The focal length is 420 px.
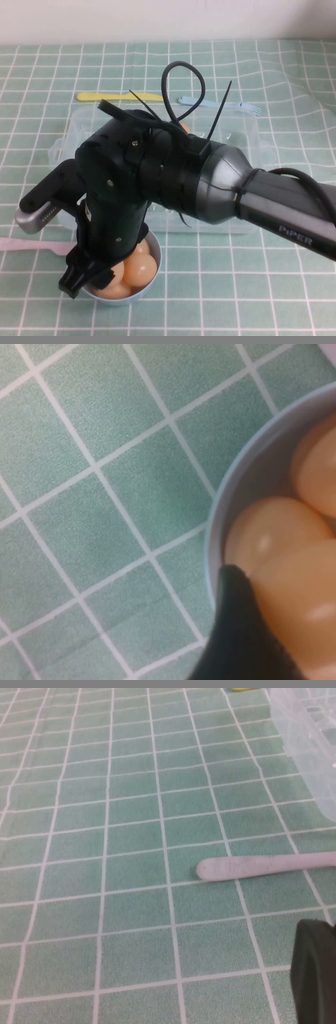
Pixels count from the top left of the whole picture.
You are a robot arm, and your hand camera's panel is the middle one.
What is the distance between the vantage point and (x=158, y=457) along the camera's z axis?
187 mm

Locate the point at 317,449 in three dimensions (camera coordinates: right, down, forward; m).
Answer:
(0.053, -0.022, 0.151)

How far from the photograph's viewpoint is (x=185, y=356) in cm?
17.9

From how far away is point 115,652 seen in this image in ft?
0.669

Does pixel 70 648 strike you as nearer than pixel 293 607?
No

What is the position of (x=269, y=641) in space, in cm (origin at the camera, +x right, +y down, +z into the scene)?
(1.8, 2.3, 7.5)

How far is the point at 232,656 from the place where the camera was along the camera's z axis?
0.227 ft

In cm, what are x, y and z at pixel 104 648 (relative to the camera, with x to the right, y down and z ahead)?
(-3.1, 6.6, 20.4)

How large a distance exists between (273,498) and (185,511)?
0.043 m

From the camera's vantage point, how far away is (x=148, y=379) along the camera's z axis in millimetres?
181

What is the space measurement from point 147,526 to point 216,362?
0.076 m

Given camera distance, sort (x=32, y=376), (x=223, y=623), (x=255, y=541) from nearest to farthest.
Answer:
(x=223, y=623)
(x=255, y=541)
(x=32, y=376)

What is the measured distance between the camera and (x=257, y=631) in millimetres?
79

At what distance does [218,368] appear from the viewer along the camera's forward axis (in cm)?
17.9

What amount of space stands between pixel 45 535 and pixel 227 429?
0.095m

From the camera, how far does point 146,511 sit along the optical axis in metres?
0.191

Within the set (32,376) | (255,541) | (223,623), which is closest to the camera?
(223,623)

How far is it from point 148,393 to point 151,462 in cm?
2.9

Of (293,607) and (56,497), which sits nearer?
(293,607)

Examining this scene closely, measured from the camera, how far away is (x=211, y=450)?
0.606ft

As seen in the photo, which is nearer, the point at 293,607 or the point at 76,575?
the point at 293,607

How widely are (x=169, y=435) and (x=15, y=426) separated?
69 millimetres

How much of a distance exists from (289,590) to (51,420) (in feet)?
0.426
